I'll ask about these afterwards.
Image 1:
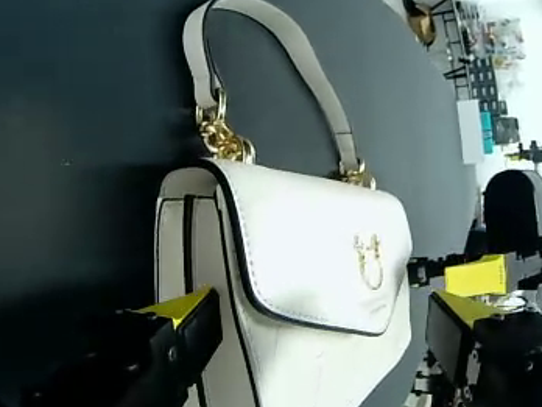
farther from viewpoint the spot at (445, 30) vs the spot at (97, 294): the spot at (445, 30)
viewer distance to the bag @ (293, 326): 13 cm
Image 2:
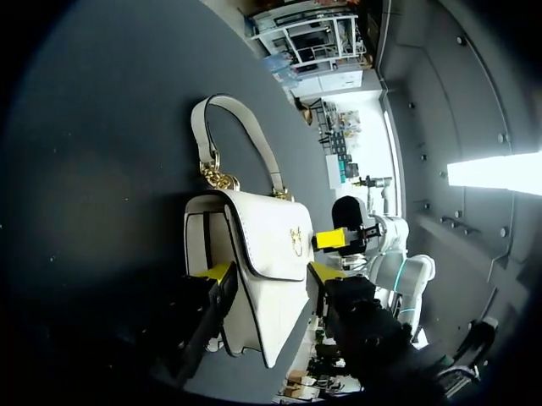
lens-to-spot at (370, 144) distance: 510 cm
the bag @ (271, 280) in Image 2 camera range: 13 cm
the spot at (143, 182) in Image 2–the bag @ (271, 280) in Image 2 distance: 11 cm
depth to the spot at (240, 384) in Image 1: 11 cm
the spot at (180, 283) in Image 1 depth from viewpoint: 13 cm
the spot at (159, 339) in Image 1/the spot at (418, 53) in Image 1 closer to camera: the spot at (159, 339) in Image 1
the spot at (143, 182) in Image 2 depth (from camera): 9 cm
